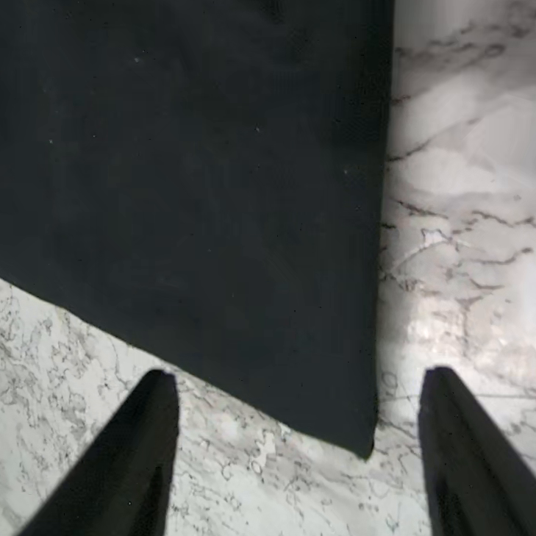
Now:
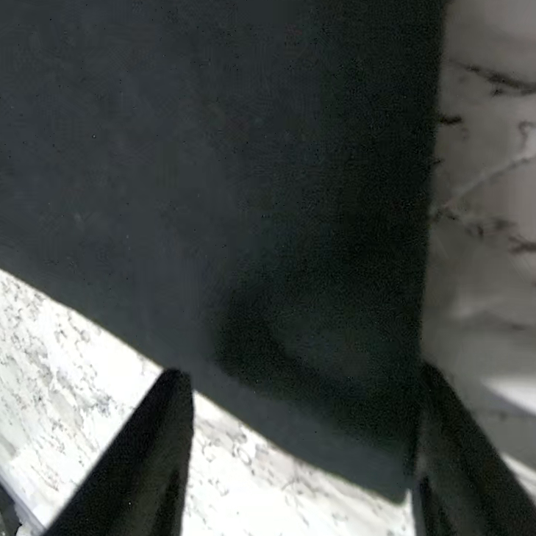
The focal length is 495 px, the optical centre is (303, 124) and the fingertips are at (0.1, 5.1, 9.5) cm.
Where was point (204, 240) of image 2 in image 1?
[254, 291]
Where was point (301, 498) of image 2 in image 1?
[298, 493]
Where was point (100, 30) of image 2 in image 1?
[199, 171]
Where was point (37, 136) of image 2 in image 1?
[147, 232]
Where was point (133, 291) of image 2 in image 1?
[199, 330]
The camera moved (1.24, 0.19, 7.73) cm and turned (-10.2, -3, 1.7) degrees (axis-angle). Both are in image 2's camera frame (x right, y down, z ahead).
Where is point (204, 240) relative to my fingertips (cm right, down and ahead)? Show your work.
Same point in image 1: (254, 291)
Lens distortion: small
Corrected for the turn = (254, 291) rotated by (10.2, 3, -1.7) degrees = (285, 198)
Disparity in x = 285 − 204 = 81 px
Pixels from centre = 285 − 303 = -18 px
Depth = (focal length × move right − pixels from centre × move ahead) ÷ disparity = (495 × 1.24 − (-18) × 7.73) ÷ 81 = (613.8 − (-139.14)) ÷ 81 = 752.94 ÷ 81 = 9.3 cm
Right of the camera ≈ -1.9 cm
Down from the camera ≈ 2.0 cm
Offset = (right, down, depth) − fingertips = (-1.9, 2.0, 9.3) − (0.1, 5.1, 9.5) = (-2.0, -3.1, -0.2) cm
Is that point where the fingertips would close? no
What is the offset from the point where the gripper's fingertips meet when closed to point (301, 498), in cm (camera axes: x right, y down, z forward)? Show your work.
Same point in image 1: (298, 493)
Lens distortion: small
Corrected for the turn = (298, 493) rotated by (10.2, 3, -1.7) degrees = (332, 371)
Disparity in y = 371 − 498 = -127 px
Pixels from centre = 371 − 124 = 247 px
Depth = (focal length × move down − pixels from centre × move ahead) ÷ disparity = (495 × 0.19 − 247 × 7.73) ÷ (-127) = (94.05 − 1909.31) ÷ (-127) = -1815.26 ÷ (-127) = 14.3 cm
Right of the camera ≈ -0.1 cm
Down from the camera ≈ 10.1 cm
Offset = (right, down, depth) − fingertips = (-0.1, 10.1, 14.3) − (0.1, 5.1, 9.5) = (-0.2, 5.0, 4.8) cm
Is that point where the fingertips would close? no
